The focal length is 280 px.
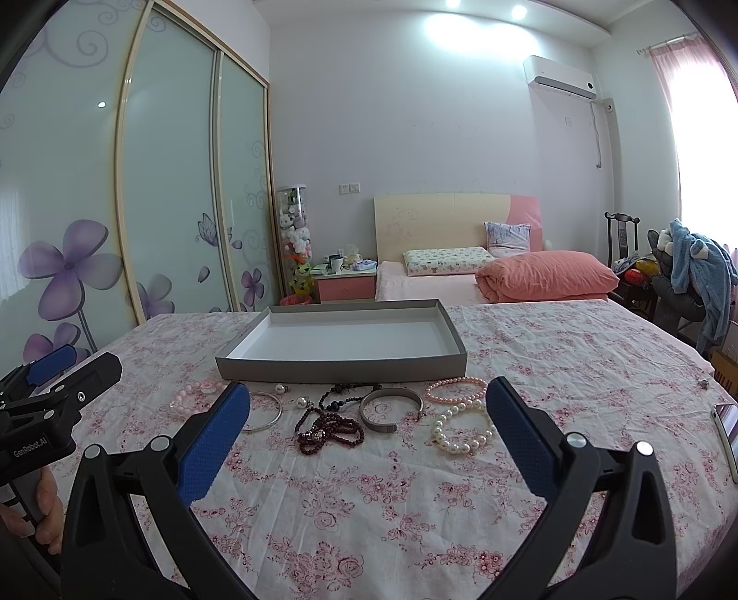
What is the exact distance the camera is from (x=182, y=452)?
59 mm

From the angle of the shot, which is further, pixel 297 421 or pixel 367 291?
pixel 367 291

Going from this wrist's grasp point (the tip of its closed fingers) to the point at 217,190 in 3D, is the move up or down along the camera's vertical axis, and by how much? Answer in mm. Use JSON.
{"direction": "up", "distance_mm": 700}

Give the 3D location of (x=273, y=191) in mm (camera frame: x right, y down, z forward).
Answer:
(-837, -951, 2292)

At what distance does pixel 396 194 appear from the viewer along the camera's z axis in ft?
7.43

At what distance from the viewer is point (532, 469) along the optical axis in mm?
63

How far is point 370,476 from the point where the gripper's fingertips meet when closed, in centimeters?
13.2

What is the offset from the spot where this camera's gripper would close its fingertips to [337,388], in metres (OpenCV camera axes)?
(-0.038, 0.067, 0.192)

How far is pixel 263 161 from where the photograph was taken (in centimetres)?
211.4

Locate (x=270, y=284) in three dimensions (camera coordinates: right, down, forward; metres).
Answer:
(-0.826, -0.127, 2.289)

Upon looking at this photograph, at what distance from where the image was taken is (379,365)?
0.32 metres

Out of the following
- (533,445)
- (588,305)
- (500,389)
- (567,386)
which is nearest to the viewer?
(533,445)

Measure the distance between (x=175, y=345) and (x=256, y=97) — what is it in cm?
232.9

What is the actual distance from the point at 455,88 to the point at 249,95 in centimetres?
174.7

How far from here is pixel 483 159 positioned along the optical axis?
2.12 metres

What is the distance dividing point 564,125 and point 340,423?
3138 millimetres

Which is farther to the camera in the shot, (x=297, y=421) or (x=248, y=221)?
(x=248, y=221)

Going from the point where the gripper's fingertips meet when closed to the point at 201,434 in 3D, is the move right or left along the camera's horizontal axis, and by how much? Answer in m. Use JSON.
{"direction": "left", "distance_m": 0.052}

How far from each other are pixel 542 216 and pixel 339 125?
2006 mm

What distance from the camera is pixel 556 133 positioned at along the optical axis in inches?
76.50

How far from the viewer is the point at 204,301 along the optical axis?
1409mm

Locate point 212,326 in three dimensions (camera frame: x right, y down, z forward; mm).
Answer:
(-338, 58, 549)

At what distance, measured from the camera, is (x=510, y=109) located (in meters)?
1.93

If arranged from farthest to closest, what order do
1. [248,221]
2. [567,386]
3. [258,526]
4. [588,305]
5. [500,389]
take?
[248,221], [588,305], [567,386], [258,526], [500,389]

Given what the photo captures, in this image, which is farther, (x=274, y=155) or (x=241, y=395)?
(x=274, y=155)

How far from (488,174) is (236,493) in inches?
102.47

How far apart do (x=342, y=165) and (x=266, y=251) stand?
96.8 centimetres
